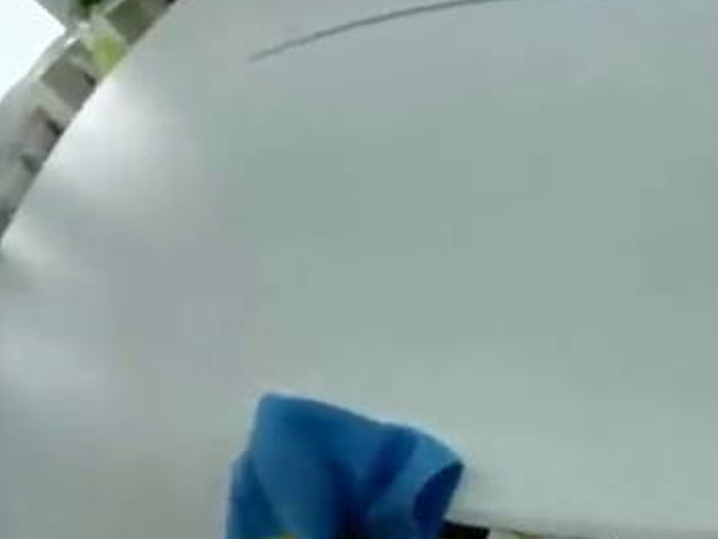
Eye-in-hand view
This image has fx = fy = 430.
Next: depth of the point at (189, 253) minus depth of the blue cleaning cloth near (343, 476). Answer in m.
approx. 0.136 meters
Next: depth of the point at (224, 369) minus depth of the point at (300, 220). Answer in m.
approx. -0.030 meters
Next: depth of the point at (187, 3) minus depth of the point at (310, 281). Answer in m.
approx. 0.511 meters
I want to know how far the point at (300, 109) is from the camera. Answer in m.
approx. 0.269 meters
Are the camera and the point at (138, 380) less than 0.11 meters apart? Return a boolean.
false
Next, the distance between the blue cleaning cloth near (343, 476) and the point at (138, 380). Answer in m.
approx. 0.153 meters
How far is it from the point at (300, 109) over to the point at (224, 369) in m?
approx. 0.175 meters
